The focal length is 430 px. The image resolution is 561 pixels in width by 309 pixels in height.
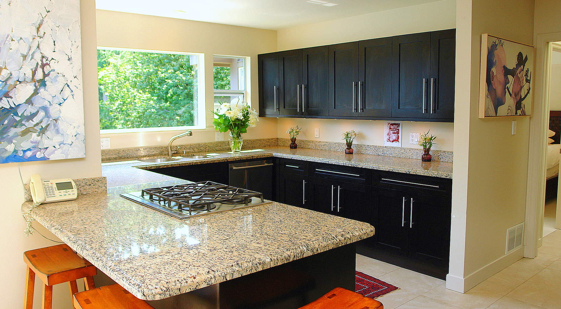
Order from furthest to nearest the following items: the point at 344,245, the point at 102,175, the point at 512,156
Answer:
the point at 512,156 → the point at 102,175 → the point at 344,245

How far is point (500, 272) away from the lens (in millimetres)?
3768

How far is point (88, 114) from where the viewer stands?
8.13ft

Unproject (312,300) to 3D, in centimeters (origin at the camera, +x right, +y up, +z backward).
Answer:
(14, -62, -187)

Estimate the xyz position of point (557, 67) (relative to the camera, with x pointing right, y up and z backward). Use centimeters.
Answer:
(408, 129, -651)

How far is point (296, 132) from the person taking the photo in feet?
17.5

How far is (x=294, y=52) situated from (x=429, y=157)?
1896 mm

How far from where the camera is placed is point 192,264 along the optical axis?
1.39 m

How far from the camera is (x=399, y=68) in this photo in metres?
3.92

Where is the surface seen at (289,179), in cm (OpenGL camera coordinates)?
(9, -27, -466)

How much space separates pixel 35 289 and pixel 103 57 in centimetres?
257

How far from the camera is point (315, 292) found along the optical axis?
6.15 ft

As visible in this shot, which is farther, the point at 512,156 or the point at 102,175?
the point at 512,156

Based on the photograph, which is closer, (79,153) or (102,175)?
(79,153)

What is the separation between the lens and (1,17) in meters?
2.13

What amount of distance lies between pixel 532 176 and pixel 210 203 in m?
3.26

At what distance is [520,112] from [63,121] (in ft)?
11.5

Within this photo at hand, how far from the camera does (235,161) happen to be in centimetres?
444

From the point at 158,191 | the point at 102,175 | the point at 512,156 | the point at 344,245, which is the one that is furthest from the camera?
the point at 512,156

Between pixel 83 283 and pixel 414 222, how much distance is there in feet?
8.39

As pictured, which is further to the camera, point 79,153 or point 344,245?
point 79,153

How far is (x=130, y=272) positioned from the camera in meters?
1.33

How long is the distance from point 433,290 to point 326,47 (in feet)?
8.38
